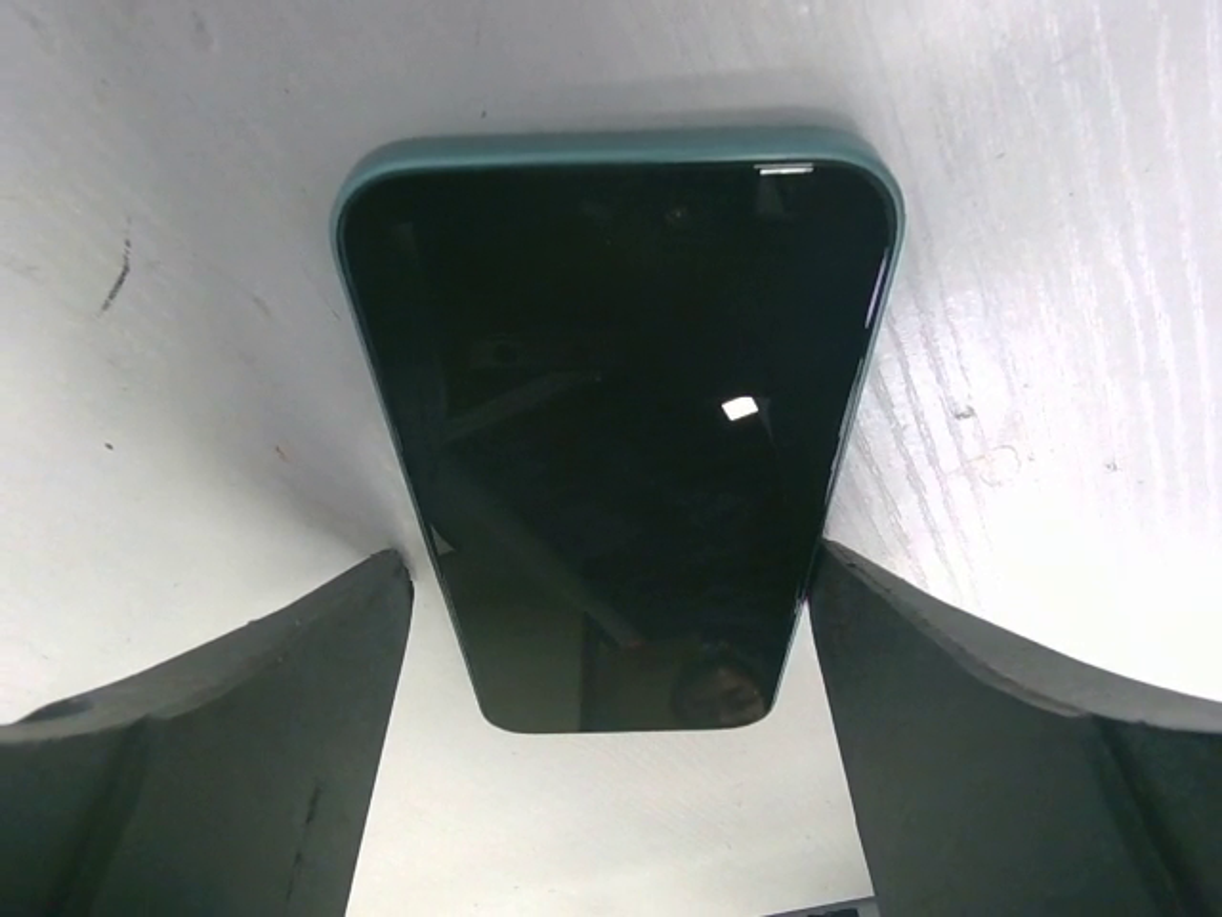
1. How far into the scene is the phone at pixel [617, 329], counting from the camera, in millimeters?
Approximately 102 millimeters
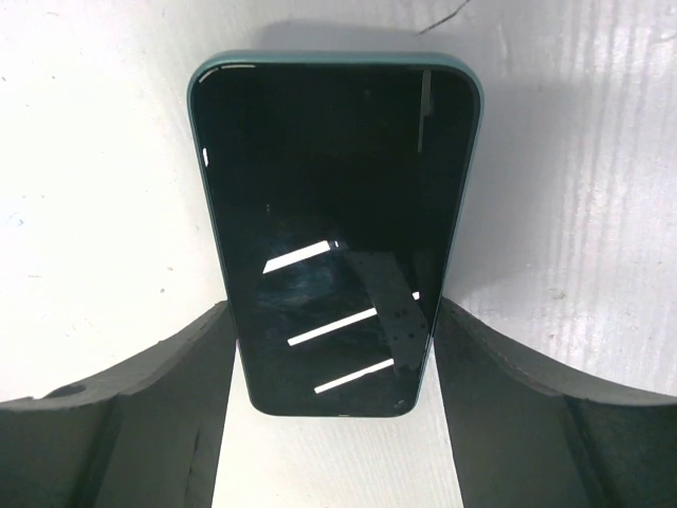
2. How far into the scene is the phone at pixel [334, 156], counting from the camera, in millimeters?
Approximately 110 millimeters
